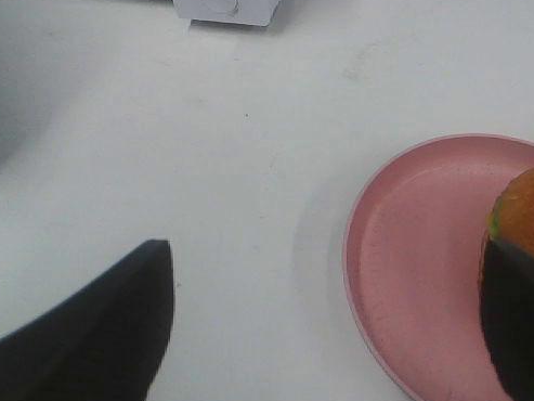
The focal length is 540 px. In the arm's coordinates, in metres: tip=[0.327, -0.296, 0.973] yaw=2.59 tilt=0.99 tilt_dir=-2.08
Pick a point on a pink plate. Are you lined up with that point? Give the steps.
Pink plate: pixel (417, 256)
Where the gripper would land, going straight down: below the image
Error right in the image: about 0.051 m
Error up in the image: about 0.106 m
Image right, in the arm's axes = (cos(yaw), sin(yaw)) = (cos(2.59), sin(2.59)) = (-0.852, 0.524)
Image up, in the arm's axes = (-sin(yaw), cos(yaw)) = (-0.524, -0.852)
Move = error right * image right + error up * image up = 0.051 * (-0.852, 0.524) + 0.106 * (-0.524, -0.852) = (-0.099, -0.064) m
Goal = tip + move = (0.327, -0.296) + (-0.099, -0.064) = (0.228, -0.360) m
Distance to move = sqrt((-0.099)^2 + (-0.064)^2) = 0.118 m
Lined up (within 0.02 m)? 0.118 >= 0.02, so no
